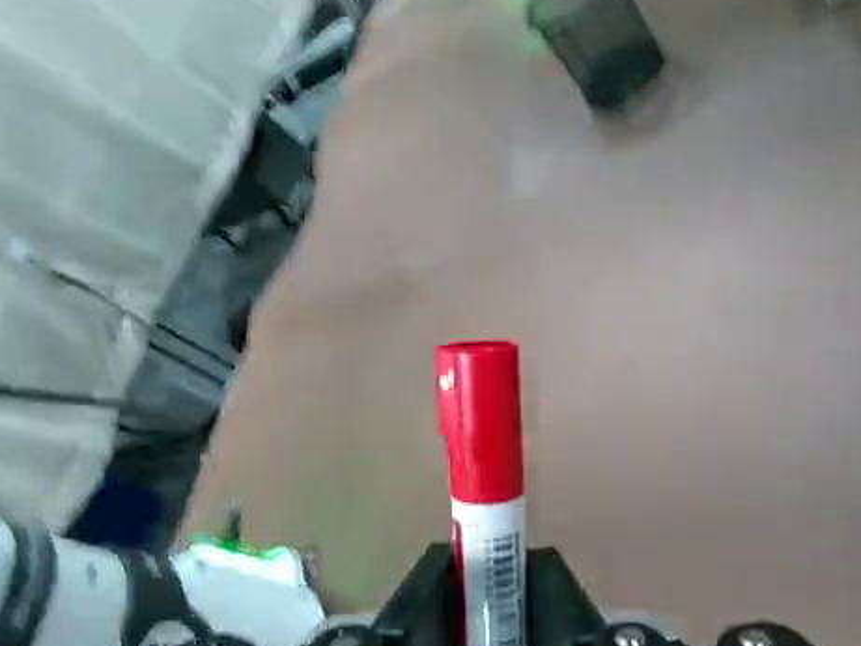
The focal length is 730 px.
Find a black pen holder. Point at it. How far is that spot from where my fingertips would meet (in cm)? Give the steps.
Where the fingertips would meet: at (500, 572), depth ≈ 15.6 cm
Black pen holder: at (594, 32), depth ≈ 59.1 cm
Forward = object depth − fingertip depth = 59.1 − 15.6 = 43.5 cm
Right of the fingertips ≈ 5.3 cm
Down from the fingertips ≈ -28.9 cm
Distance = √(forward² + right² + down²) = √(43.5² + 5.3² + (-28.9)²) = 52.5 cm
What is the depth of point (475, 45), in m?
0.860
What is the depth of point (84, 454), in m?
1.200
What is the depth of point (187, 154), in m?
1.486
